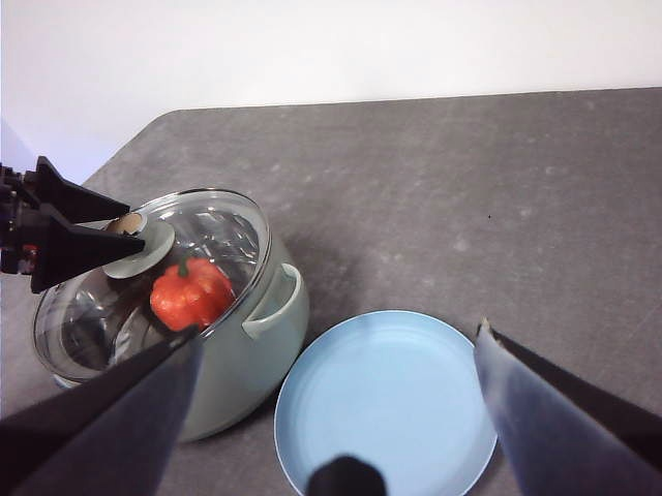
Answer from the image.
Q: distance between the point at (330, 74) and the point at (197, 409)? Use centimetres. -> I'd say 63.8 centimetres.
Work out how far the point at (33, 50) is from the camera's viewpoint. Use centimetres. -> Close to 107.6 centimetres.
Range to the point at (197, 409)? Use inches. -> That's 15.7 inches.
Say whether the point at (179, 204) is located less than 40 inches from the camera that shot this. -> Yes
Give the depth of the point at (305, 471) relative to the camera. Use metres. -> About 0.402 metres.
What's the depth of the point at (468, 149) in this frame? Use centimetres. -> I'd say 66.6 centimetres.
